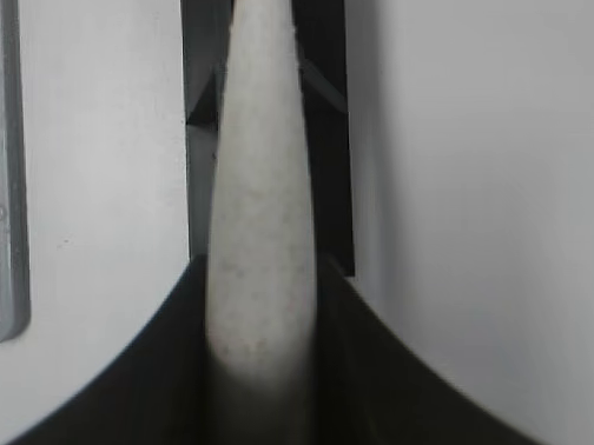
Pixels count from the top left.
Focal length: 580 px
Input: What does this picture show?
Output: A blurry, pale, elongated object is seen close to the camera, with a black rectangular object behind it on a white surface and a grey edge at the left.
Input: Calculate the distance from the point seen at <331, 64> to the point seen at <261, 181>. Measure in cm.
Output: Just about 19.0 cm.
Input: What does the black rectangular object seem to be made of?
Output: Possibly plastic or metal
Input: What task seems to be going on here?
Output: A gripper seems to be holding or moving a long pale object near a black object.
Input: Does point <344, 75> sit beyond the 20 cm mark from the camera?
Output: yes
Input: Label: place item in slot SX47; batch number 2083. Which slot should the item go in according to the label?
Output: Slot SX47
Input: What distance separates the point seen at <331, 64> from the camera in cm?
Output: Depth: 27.3 cm.
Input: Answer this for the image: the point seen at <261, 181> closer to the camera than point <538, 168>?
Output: yes
